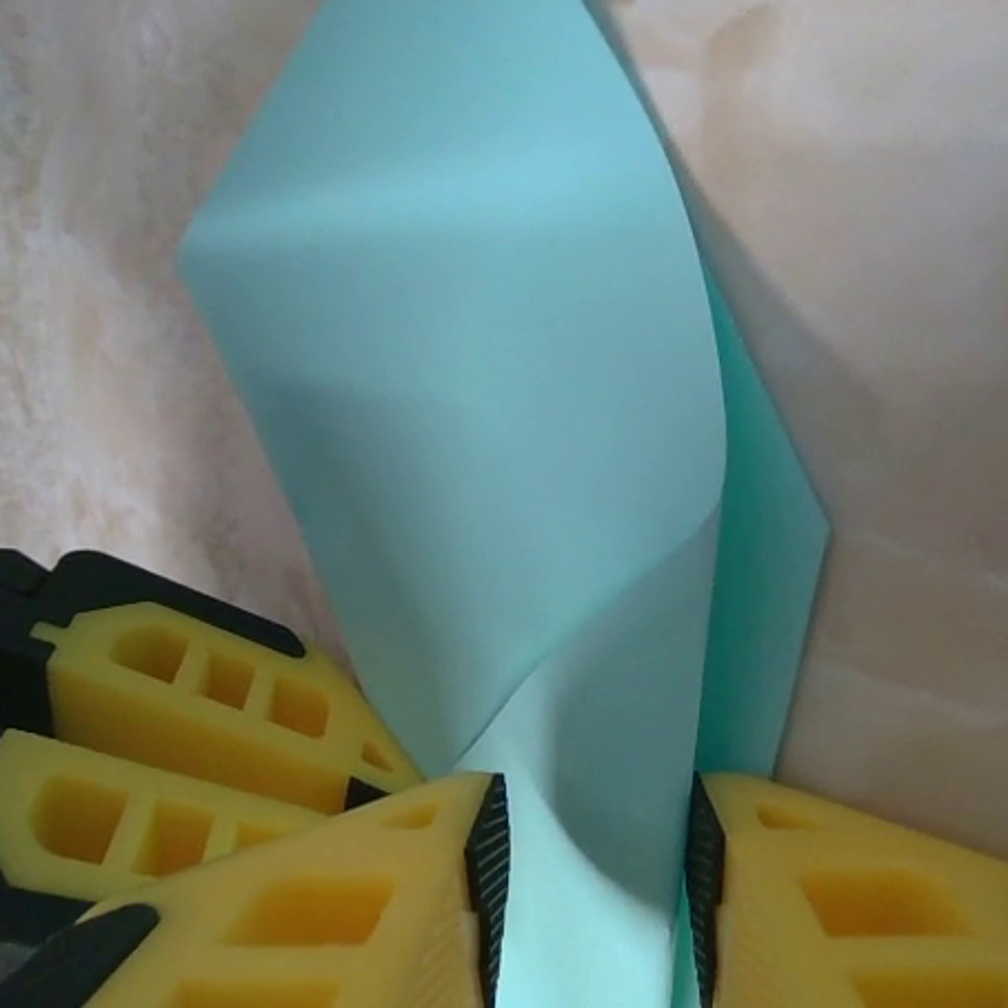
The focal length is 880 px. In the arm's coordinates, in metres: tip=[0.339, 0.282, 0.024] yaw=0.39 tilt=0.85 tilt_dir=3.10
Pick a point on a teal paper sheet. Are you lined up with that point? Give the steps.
Teal paper sheet: pixel (482, 347)
Going straight down, the gripper lands at: (668, 780)
Gap right in the picture ≈ -0.031 m
Gap up in the picture ≈ 0.049 m
Picture right, in the arm's axes = (cos(yaw), sin(yaw)) = (cos(0.39), sin(0.39)) = (0.925, 0.380)
Picture up, in the arm's axes = (-sin(yaw), cos(yaw)) = (-0.380, 0.925)
Move = gap right × picture right + gap up × picture up = -0.031 × (0.925, 0.380) + 0.049 × (-0.380, 0.925) = (-0.047, 0.034) m
Target = tip + move = (0.339, 0.282) + (-0.047, 0.034) = (0.292, 0.316) m
Length of the move = √((-0.047)² + 0.034²) = 0.058 m
Lined up (within 0.02 m)? 0.058 ≥ 0.02, so no
